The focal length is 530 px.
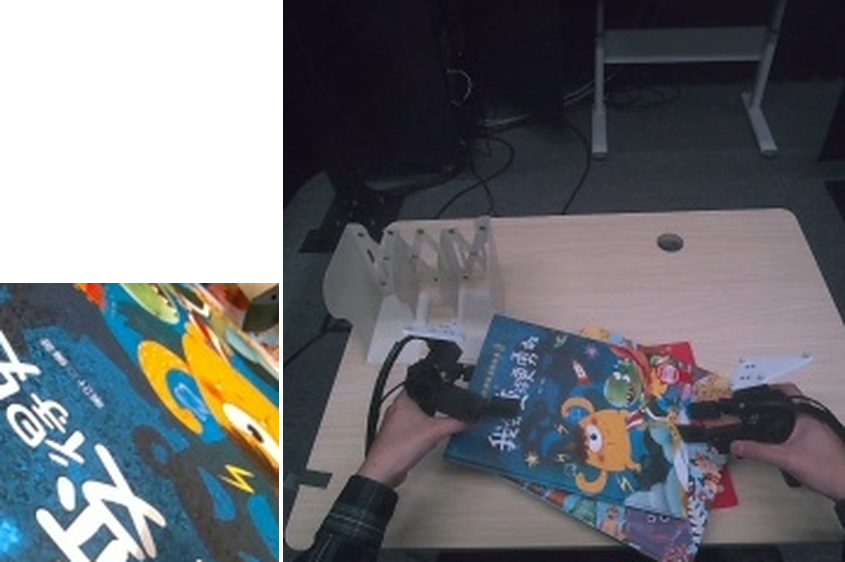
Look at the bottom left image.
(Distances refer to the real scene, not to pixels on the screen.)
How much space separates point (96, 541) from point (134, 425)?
5.6cm

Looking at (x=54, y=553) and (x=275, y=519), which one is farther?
(x=275, y=519)

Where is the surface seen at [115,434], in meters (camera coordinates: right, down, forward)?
(-0.006, 0.003, 0.131)

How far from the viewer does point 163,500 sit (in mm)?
127

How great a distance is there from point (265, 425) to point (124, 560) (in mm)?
149

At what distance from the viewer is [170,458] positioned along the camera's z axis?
0.487 feet

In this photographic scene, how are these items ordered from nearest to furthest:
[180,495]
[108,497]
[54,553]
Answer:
[54,553] < [108,497] < [180,495]

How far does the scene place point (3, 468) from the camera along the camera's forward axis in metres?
0.09

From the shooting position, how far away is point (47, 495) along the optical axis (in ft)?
0.30

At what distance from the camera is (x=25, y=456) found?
95 mm

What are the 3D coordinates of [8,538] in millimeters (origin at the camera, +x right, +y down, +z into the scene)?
(-20, 18, 79)

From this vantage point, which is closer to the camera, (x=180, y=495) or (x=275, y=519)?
(x=180, y=495)

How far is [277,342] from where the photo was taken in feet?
1.14

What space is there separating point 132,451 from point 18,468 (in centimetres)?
4.5

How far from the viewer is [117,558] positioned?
0.319 feet

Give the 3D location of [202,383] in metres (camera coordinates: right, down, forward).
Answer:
(0.023, -0.015, 0.215)

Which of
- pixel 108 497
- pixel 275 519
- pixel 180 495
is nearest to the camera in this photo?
pixel 108 497

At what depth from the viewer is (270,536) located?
0.17 m

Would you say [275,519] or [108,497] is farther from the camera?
[275,519]

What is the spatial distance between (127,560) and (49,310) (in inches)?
3.47

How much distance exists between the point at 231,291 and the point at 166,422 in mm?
209

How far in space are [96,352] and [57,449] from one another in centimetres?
6.5

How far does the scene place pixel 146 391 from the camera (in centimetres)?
17.2
